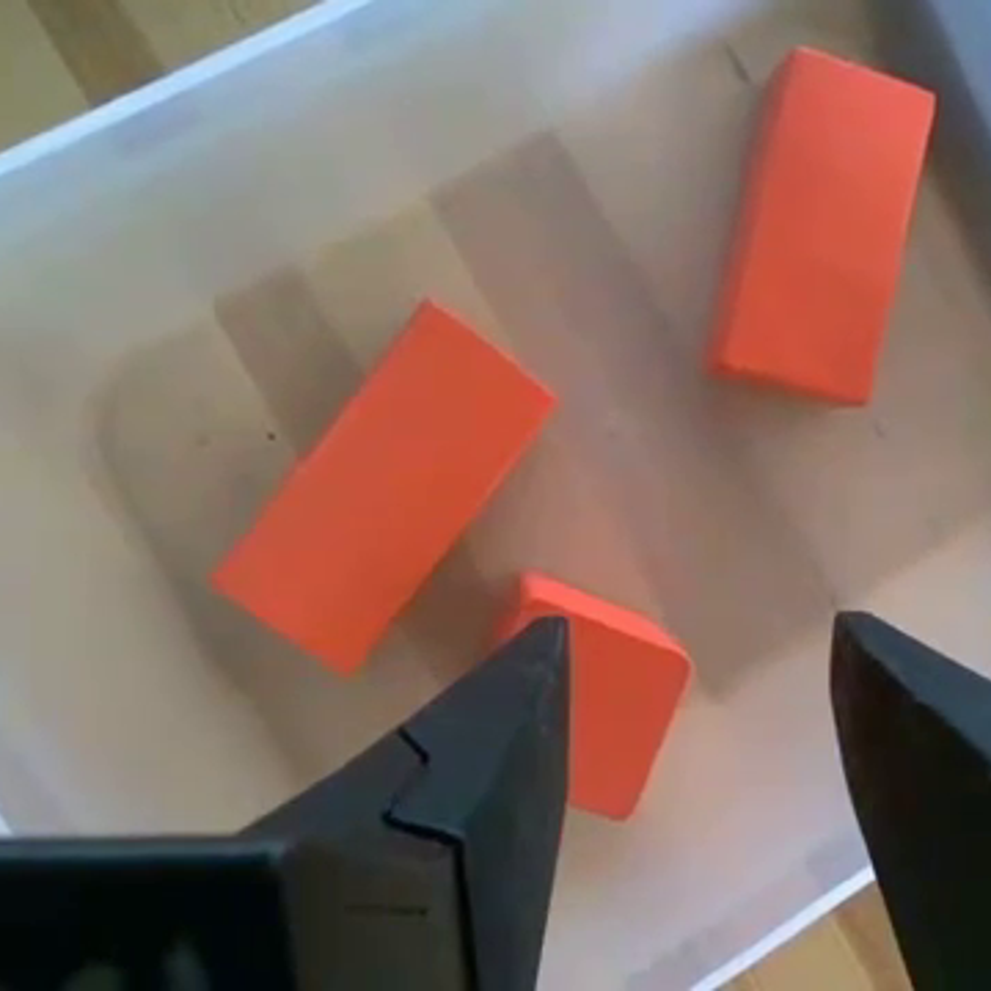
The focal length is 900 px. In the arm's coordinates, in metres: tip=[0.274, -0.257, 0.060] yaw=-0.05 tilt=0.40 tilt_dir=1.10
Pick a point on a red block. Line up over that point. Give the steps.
Red block: pixel (629, 662)
Going straight down, the gripper lands at: (619, 592)
Offset right in the image ≈ -0.001 m
Offset up in the image ≈ -0.010 m
Image right, in the arm's axes = (cos(yaw), sin(yaw)) = (cos(-0.05), sin(-0.05)) = (0.999, -0.050)
Image up, in the arm's axes = (-sin(yaw), cos(yaw)) = (0.050, 0.999)
Move = offset right * image right + offset up * image up = -0.001 * (0.999, -0.050) + (-0.010) * (0.050, 0.999) = (-0.001, -0.010) m
New position = tip + move = (0.274, -0.257) + (-0.001, -0.010) = (0.273, -0.267) m
Distance to move = sqrt((-0.001)^2 + (-0.010)^2) = 0.010 m
Lined up before moving (within 0.02 m)? 0.010 < 0.02, so yes
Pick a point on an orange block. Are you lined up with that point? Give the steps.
Orange block: pixel (378, 499)
Going straight down, the gripper lands at: (619, 592)
Offset right in the image ≈ -0.044 m
Offset up in the image ≈ 0.018 m
Image right, in the arm's axes = (cos(yaw), sin(yaw)) = (cos(-0.05), sin(-0.05)) = (0.999, -0.050)
Image up, in the arm's axes = (-sin(yaw), cos(yaw)) = (0.050, 0.999)
Move = offset right * image right + offset up * image up = -0.044 * (0.999, -0.050) + 0.018 * (0.050, 0.999) = (-0.043, 0.020) m
New position = tip + move = (0.274, -0.257) + (-0.043, 0.020) = (0.231, -0.237) m
Distance to move = sqrt((-0.043)^2 + 0.020^2) = 0.047 m
Lined up (within 0.02 m)? 0.047 >= 0.02, so no
